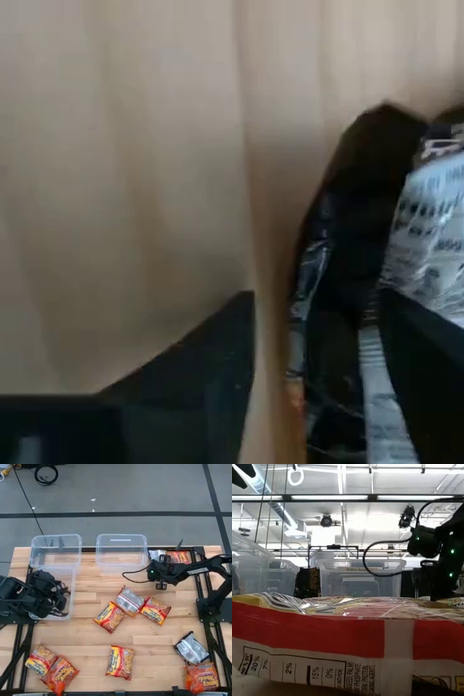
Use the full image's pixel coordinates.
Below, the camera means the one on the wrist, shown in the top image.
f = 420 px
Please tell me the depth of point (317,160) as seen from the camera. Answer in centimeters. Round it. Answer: 12 cm or so.
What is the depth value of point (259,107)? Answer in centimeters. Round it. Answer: Somewhere near 11 cm.
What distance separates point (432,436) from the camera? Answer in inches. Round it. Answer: That's 3 in.
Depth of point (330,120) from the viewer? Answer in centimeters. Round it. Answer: I'd estimate 12 cm.
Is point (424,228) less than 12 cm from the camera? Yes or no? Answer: yes
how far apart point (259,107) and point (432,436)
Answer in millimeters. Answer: I get 85 mm.
